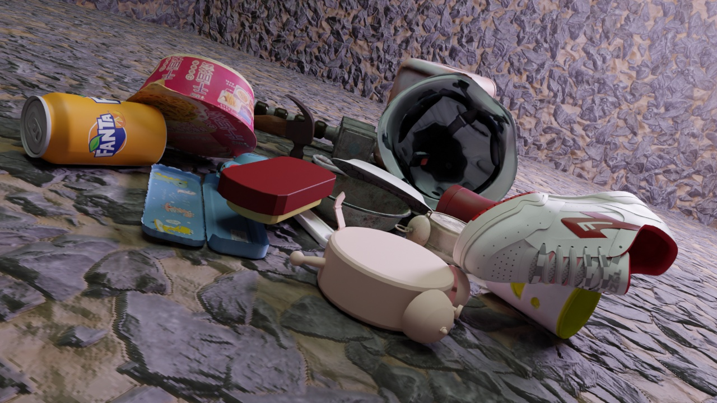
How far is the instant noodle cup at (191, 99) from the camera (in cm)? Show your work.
Edge pixels: (126, 100), (254, 100)
Physical span ≈ 18.0 cm
Span in pixels = 254 − 126 = 128 px
Focal length ≈ 510 px
Distance from the camera = focal length × physical span / span in pixels = 510 × 18.0 / 128 = 71.7 cm
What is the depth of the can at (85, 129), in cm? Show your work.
Edge pixels: (20, 127), (167, 131)
Physical span ≈ 17.3 cm
Span in pixels = √((167 − 20)² + (131 − 127)²) = 147 px
Distance from the camera = focal length × physical span / span in pixels = 510 × 17.3 / 147 = 60.0 cm
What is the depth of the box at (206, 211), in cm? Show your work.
Edge pixels: (140, 218), (268, 243)
Physical span ≈ 14.8 cm
Span in pixels = √((268 − 140)² + (243 − 218)²) = 130 px
Distance from the camera = focal length × physical span / span in pixels = 510 × 14.8 / 130 = 58.1 cm
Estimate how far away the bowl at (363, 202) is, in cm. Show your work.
Edge pixels: (331, 192), (408, 217)
Physical span ≈ 11.7 cm
Span in pixels = √((408 − 331)² + (217 − 192)²) = 81 px
Distance from the camera = focal length × physical span / span in pixels = 510 × 11.7 / 81 = 73.7 cm
